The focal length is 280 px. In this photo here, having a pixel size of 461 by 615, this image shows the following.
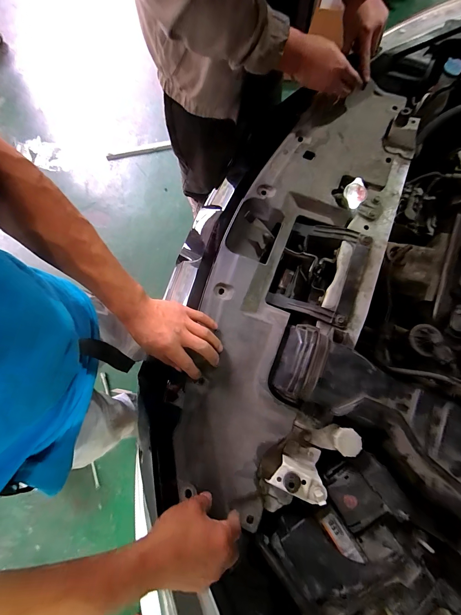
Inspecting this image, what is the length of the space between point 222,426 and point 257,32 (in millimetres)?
590

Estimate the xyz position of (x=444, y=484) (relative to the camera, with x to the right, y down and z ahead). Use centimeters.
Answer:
(29.4, 24.4, 38.1)

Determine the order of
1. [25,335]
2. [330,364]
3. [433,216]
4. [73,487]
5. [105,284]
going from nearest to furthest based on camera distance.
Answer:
1. [25,335]
2. [105,284]
3. [330,364]
4. [433,216]
5. [73,487]

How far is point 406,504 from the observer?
1.289 ft

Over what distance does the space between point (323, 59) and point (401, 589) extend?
2.655ft

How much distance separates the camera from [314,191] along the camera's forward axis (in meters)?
0.52

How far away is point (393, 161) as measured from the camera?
54.4 centimetres

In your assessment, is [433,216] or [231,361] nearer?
[231,361]

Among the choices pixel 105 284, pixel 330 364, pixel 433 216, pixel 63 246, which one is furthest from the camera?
pixel 433 216

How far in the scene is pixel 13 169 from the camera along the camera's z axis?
29.2 cm

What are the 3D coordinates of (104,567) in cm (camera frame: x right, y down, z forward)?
(-12.2, 25.1, 26.8)

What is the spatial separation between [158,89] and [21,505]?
2.07 meters

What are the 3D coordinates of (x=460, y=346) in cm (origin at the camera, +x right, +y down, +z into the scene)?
(43.8, 7.3, 52.7)

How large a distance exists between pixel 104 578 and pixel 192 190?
3.865ft

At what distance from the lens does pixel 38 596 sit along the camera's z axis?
247 mm

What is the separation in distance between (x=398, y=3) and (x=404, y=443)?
2398 millimetres

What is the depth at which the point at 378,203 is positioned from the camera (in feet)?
1.72

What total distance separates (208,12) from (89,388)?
0.60 m

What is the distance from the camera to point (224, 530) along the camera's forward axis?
1.065 feet

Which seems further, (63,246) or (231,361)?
(231,361)

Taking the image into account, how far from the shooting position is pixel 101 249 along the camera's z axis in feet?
1.24

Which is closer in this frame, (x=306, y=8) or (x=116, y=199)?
(x=306, y=8)

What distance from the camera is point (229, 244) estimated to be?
552 millimetres
